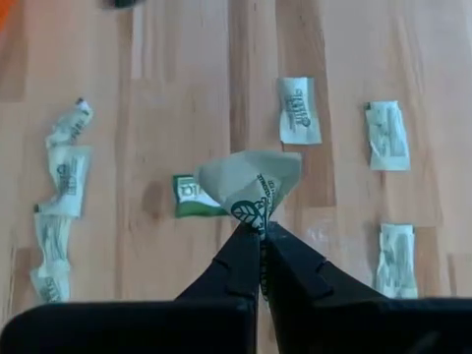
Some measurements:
Operator: Which side should I shove the pale green-and-white packet at (x=383, y=116) from, left or right, so it slides out of the frame across the closer side edge?
Robot: left
Operator: To tow the pale green-and-white packet at (x=383, y=116) over to the green packet at (x=196, y=205), which way should the robot drag it, right or left?
Robot: left
